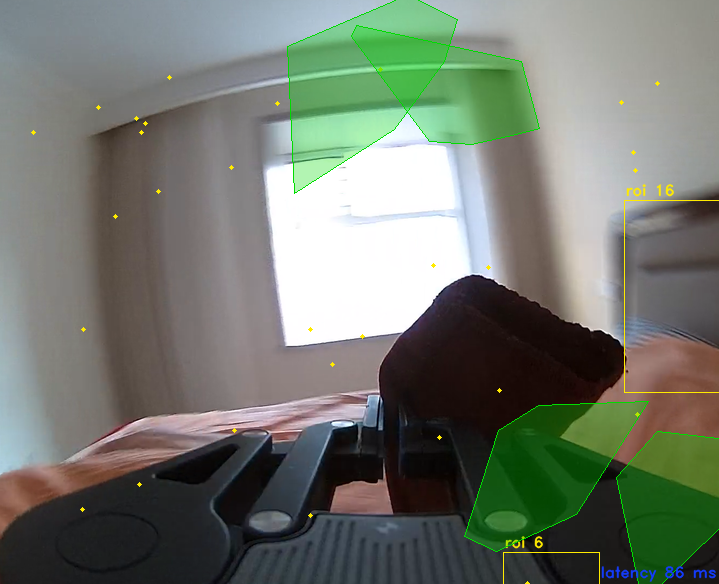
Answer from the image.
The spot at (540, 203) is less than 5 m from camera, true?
yes
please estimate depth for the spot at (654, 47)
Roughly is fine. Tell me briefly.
1.1 m or so.
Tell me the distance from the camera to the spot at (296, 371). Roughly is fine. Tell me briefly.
Roughly 2.7 m from the viewpoint.
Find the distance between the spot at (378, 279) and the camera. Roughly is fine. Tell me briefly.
I'd say 2.9 m.
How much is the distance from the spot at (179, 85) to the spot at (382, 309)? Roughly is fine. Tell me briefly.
About 2.2 m apart.
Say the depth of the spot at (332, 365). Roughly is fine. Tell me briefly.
Maybe 2.7 m.
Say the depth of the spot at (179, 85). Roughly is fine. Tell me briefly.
Close to 2.4 m.
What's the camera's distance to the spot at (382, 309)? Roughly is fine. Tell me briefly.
2.9 m.
